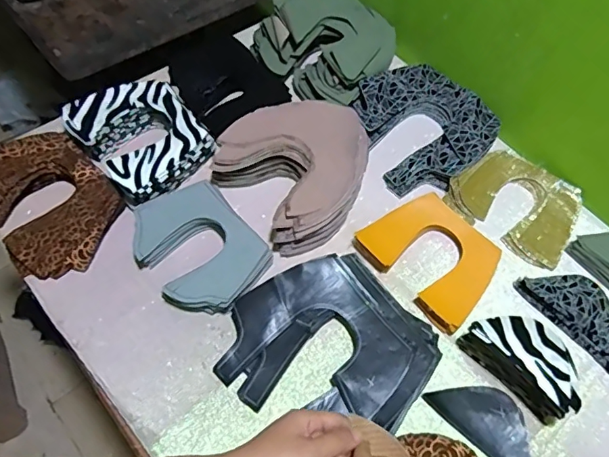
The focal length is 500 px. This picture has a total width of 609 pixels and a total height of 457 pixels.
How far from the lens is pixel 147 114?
0.670 m

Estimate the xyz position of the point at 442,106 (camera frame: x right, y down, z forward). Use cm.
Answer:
(19.7, -17.4, 69.8)

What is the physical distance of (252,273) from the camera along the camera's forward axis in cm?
56.2

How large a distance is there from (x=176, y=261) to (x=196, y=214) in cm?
6.2

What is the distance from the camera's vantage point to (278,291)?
555 mm

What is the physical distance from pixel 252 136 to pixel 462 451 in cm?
43.1

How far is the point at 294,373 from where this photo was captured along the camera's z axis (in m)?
0.537

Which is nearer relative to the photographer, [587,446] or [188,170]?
[587,446]

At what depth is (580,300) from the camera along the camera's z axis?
56.4 centimetres

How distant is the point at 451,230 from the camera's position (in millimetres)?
604

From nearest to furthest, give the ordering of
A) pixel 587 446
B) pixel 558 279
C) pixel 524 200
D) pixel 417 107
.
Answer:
1. pixel 587 446
2. pixel 558 279
3. pixel 524 200
4. pixel 417 107

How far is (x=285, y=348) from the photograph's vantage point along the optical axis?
538mm

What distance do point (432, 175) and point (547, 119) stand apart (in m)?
0.165

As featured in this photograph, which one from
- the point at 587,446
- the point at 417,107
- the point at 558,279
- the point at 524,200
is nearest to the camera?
the point at 587,446

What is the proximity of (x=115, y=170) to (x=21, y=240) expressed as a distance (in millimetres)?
127

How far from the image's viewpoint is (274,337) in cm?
53.9

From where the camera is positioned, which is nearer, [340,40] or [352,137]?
[352,137]

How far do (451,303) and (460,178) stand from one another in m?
0.172

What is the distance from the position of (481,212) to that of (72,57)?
0.637 metres

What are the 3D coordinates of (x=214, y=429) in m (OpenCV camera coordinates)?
(-0.091, 0.203, 0.511)

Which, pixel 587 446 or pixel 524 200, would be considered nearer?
pixel 587 446

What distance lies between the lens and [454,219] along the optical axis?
60.7cm

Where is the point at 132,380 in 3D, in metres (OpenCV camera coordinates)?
(-0.179, 0.158, 0.535)
